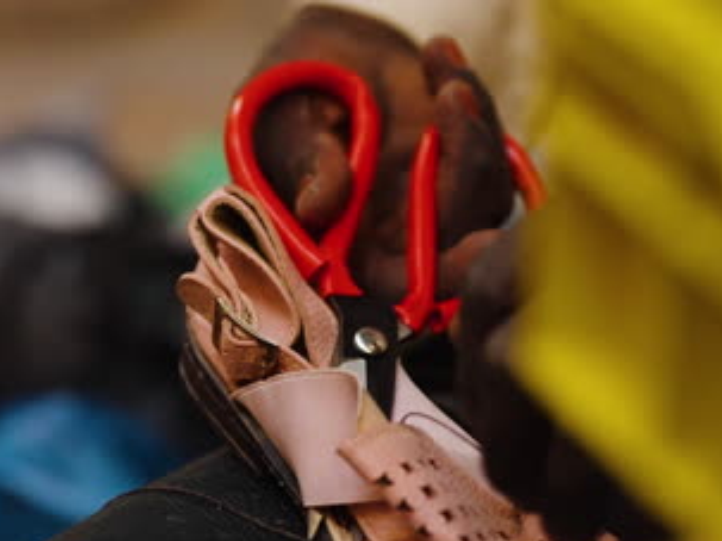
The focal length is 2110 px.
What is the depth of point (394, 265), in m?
0.61
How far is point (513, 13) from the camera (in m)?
0.72
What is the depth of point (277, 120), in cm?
61.3
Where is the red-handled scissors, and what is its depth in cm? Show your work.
Position in the image: (363, 179)
Endpoints: (241, 91), (456, 301)
Apparent size = √((456 - 241)² + (301 - 91)²) = 301 px
True size ≈ 8.5 cm
Depth = focal length · true size / apparent size = 2110 · 8.5 / 301 = 59.6 cm
